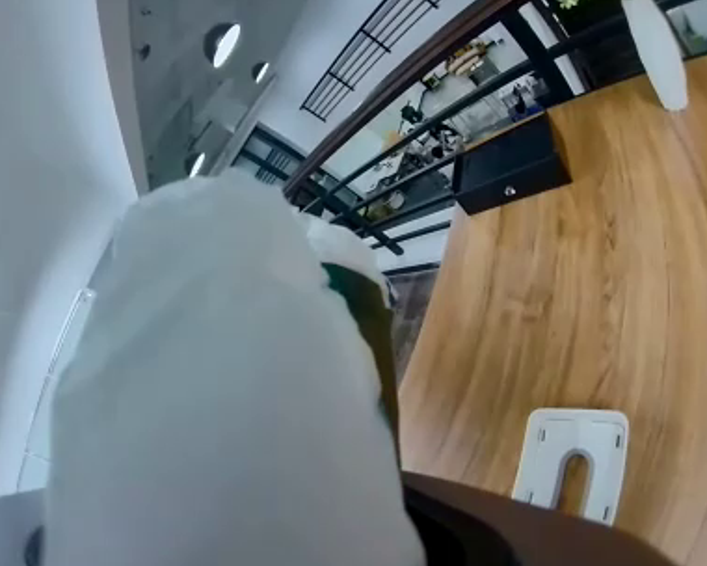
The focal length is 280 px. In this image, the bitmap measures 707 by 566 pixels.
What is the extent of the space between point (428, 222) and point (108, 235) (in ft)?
10.945

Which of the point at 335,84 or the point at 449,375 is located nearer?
the point at 449,375

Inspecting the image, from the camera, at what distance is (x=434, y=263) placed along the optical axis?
178.0 centimetres

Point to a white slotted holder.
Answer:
(572, 464)

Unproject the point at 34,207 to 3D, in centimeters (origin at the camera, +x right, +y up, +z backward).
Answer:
(-349.3, 108.9, -190.8)

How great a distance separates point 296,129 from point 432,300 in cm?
847.3

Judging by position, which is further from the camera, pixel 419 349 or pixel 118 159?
pixel 118 159

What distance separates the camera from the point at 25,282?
1868 millimetres

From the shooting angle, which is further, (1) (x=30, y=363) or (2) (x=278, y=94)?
(2) (x=278, y=94)

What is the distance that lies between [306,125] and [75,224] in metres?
6.934

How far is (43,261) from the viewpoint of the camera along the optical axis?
2.025m

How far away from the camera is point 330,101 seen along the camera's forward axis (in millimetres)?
7352

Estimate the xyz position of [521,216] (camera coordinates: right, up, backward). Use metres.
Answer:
(0.352, 0.141, -0.583)

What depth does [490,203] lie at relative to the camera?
64.7 centimetres

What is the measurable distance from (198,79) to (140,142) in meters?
4.589

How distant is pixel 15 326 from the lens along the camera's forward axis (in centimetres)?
174.5

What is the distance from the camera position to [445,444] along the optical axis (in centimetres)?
45.1

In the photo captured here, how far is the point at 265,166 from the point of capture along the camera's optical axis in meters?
7.432
